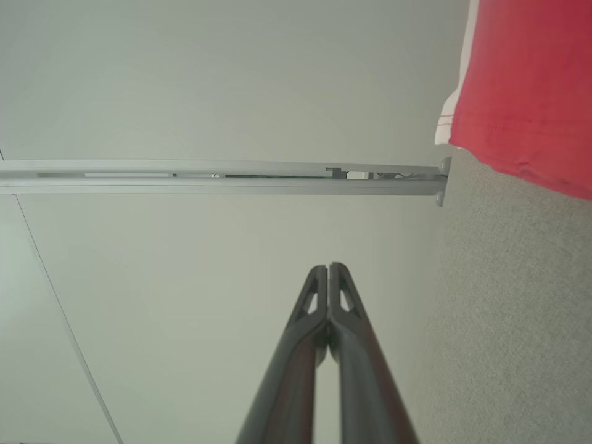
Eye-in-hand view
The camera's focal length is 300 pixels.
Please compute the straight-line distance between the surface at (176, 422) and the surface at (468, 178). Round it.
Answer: I get 107 cm.
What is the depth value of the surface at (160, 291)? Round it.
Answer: Roughly 76 cm.
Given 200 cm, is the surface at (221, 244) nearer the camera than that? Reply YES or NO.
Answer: YES
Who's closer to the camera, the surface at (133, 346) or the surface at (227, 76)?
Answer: The surface at (227, 76) is closer.
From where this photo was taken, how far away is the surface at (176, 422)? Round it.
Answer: 95 cm or so.
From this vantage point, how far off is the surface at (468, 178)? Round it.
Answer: Approximately 28 cm.
